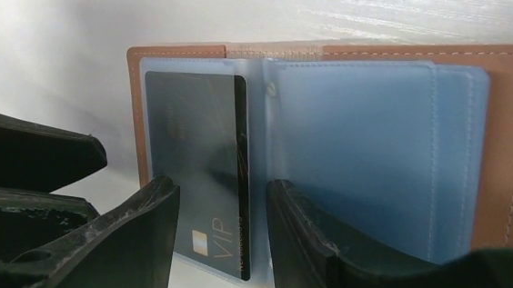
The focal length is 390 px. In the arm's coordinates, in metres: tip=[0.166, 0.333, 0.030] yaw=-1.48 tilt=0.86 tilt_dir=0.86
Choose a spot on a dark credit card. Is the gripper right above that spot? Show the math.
Dark credit card: at (197, 102)
Spot straight below the gripper: (236, 177)
Error right in the picture ≈ -0.021 m
Error up in the picture ≈ 0.027 m
Picture right, in the arm's axes = (cos(yaw), sin(yaw)) = (cos(-1.48), sin(-1.48)) = (0.091, -0.996)
Picture up, in the arm's axes = (-sin(yaw), cos(yaw)) = (0.996, 0.091)
Move = error right × picture right + error up × picture up = -0.021 × (0.091, -0.996) + 0.027 × (0.996, 0.091) = (0.025, 0.023) m
Target = tip + move = (0.166, 0.333) + (0.025, 0.023) = (0.191, 0.356) m
Distance to move = √(0.025² + 0.023²) = 0.034 m
Lined up (within 0.02 m)? 0.034 ≥ 0.02, so no
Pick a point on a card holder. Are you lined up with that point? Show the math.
Card holder: at (377, 124)
Spot straight below the gripper: (236, 177)
Error right in the picture ≈ 0.050 m
Error up in the picture ≈ 0.030 m
Picture right, in the arm's axes = (cos(yaw), sin(yaw)) = (cos(-1.48), sin(-1.48)) = (0.091, -0.996)
Picture up, in the arm's axes = (-sin(yaw), cos(yaw)) = (0.996, 0.091)
Move = error right × picture right + error up × picture up = 0.050 × (0.091, -0.996) + 0.030 × (0.996, 0.091) = (0.034, -0.047) m
Target = tip + move = (0.166, 0.333) + (0.034, -0.047) = (0.200, 0.286) m
Distance to move = √(0.034² + (-0.047)²) = 0.058 m
Lined up (within 0.02 m)? 0.058 ≥ 0.02, so no
